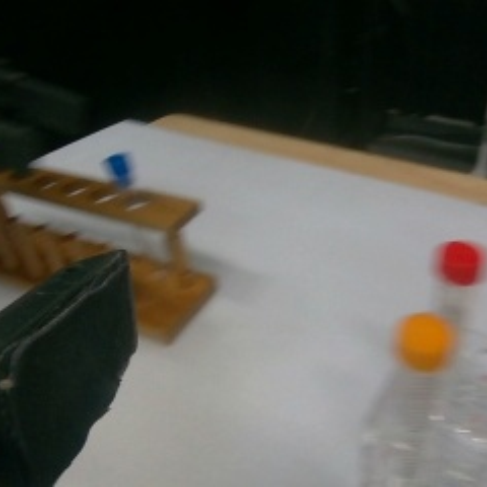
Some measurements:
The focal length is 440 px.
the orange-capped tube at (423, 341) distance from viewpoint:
16.0 cm.
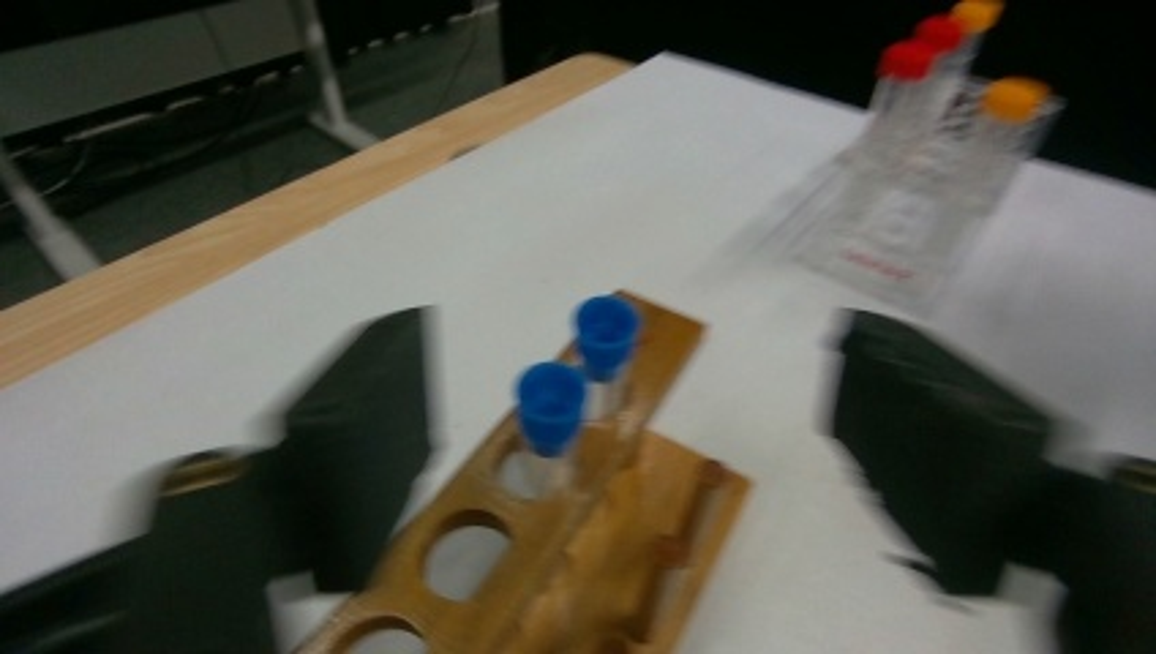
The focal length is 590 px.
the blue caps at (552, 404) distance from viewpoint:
13.3 cm.
